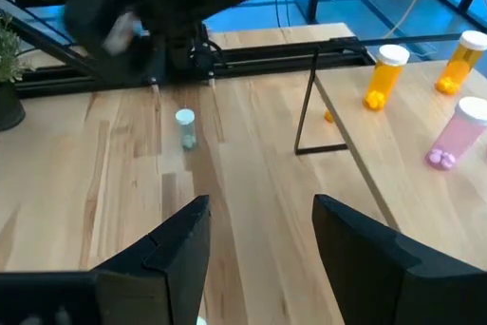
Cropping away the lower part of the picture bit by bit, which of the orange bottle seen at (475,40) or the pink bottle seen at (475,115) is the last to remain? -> The orange bottle
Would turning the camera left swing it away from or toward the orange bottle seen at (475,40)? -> Away from
